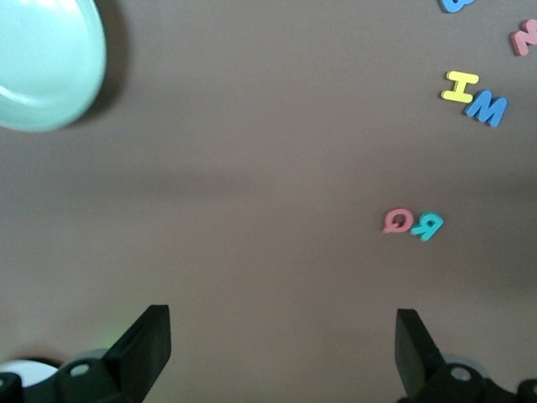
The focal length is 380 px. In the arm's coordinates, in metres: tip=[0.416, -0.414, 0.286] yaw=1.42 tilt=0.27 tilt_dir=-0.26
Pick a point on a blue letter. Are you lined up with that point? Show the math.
Blue letter: at (486, 108)
Spot straight below the gripper: (305, 146)
Offset right in the image ≈ 0.196 m
Offset up in the image ≈ 0.042 m
Image right, in the arm's axes = (cos(yaw), sin(yaw)) = (cos(1.42), sin(1.42)) = (0.150, 0.989)
Image up, in the arm's axes = (-sin(yaw), cos(yaw)) = (-0.989, 0.150)
Move = offset right × image right + offset up × image up = 0.196 × (0.150, 0.989) + 0.042 × (-0.989, 0.150) = (-0.012, 0.200) m
New position = tip + move = (0.416, -0.414) + (-0.012, 0.200) = (0.404, -0.214) m
Length of the move = √((-0.012)² + 0.200²) = 0.200 m
Lined up (within 0.02 m)? 0.200 ≥ 0.02, so no
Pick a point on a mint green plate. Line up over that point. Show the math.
Mint green plate: at (45, 36)
Spot straight below the gripper: (305, 146)
Offset right in the image ≈ -0.266 m
Offset up in the image ≈ 0.126 m
Image right, in the arm's axes = (cos(yaw), sin(yaw)) = (cos(1.42), sin(1.42)) = (0.150, 0.989)
Image up, in the arm's axes = (-sin(yaw), cos(yaw)) = (-0.989, 0.150)
Move = offset right × image right + offset up × image up = -0.266 × (0.150, 0.989) + 0.126 × (-0.989, 0.150) = (-0.165, -0.244) m
New position = tip + move = (0.416, -0.414) + (-0.165, -0.244) = (0.251, -0.658) m
Length of the move = √((-0.165)² + (-0.244)²) = 0.295 m
Lined up before moving (within 0.02 m)? 0.295 ≥ 0.02, so no
